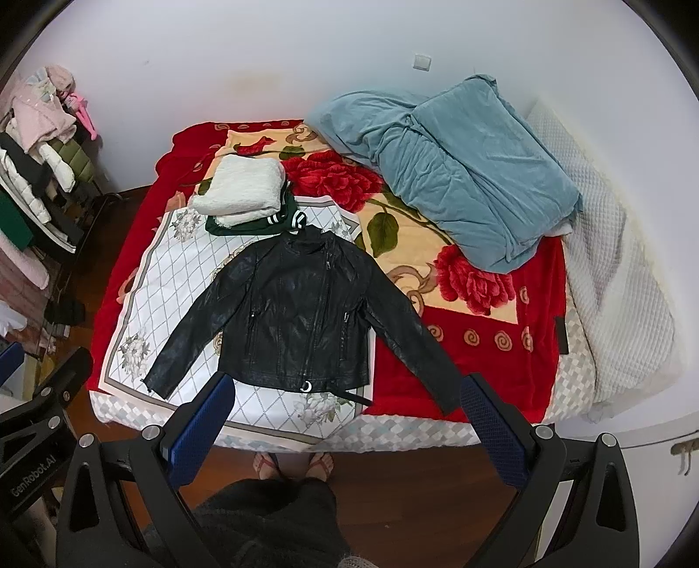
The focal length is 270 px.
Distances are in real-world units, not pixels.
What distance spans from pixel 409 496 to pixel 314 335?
2.021 ft

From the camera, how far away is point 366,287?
1.851ft

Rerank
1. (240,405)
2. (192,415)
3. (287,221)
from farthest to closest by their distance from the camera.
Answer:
(287,221), (240,405), (192,415)

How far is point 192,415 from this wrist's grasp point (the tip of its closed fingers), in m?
0.074

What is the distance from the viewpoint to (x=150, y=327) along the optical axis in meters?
0.498

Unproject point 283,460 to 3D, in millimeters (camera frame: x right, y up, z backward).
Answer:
(-178, -480, -678)

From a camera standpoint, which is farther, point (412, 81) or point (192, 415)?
point (412, 81)

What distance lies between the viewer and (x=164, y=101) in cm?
74.6

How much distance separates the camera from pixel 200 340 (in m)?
0.490

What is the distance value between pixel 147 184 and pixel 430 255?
1.548 meters

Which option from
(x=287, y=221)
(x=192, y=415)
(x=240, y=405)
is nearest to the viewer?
(x=192, y=415)

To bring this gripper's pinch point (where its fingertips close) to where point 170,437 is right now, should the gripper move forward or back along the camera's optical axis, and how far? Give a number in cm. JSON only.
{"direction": "back", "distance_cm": 6.0}

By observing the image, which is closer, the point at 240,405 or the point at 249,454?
the point at 240,405

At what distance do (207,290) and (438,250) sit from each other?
551 millimetres

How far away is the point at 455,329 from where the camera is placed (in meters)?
0.555

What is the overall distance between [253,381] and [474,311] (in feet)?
1.621

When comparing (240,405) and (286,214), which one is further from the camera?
(286,214)

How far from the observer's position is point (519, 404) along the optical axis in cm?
46.6

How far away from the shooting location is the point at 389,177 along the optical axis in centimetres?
67.9

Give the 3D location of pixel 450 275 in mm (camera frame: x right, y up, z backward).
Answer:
(252, 48, -617)

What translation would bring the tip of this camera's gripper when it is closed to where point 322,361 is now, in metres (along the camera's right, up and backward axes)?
(-0.042, -0.083, -0.361)

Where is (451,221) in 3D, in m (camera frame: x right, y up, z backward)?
(0.267, 0.184, -0.628)

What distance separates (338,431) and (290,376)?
0.132 meters

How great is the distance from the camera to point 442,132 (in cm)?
59.3

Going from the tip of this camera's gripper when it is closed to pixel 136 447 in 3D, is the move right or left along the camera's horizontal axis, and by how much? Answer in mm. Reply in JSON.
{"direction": "left", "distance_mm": 69}

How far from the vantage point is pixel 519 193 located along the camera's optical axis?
541 mm

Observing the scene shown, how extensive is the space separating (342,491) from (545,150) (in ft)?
3.741
